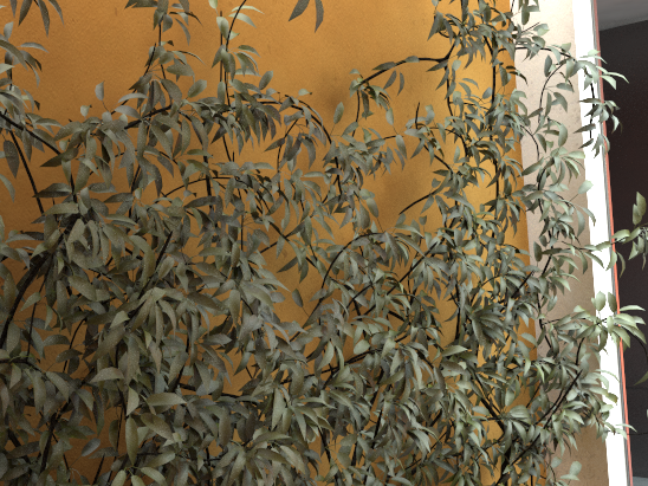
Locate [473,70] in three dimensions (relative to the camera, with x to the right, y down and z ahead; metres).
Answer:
(0.51, -0.58, 3.59)

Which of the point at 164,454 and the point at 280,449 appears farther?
the point at 280,449

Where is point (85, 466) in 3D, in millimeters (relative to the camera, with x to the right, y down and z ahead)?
(-563, 528, 2453)

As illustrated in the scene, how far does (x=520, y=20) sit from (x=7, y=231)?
2108mm

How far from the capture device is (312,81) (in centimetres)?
305

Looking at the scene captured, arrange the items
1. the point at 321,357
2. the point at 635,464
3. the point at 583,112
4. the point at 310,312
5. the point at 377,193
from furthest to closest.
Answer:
the point at 635,464 > the point at 583,112 > the point at 377,193 > the point at 310,312 > the point at 321,357

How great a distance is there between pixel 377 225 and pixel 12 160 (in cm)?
135

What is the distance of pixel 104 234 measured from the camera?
7.08 feet

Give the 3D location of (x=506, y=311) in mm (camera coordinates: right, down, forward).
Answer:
(541, 204, 3117)

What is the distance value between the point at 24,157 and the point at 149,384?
0.56 metres

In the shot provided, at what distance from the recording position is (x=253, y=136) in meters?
2.88

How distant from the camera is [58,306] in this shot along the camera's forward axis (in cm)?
209

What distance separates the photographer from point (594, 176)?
11.9 ft

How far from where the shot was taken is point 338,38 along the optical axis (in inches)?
123

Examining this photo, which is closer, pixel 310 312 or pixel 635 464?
pixel 310 312

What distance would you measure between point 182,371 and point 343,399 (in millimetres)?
389

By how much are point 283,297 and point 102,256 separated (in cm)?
57

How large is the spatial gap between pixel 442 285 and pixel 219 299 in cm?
93

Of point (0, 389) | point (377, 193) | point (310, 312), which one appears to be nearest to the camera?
point (0, 389)

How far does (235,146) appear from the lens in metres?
2.83

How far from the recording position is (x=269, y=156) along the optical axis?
2916 millimetres

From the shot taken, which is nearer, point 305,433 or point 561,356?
point 305,433

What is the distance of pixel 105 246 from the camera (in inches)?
84.4
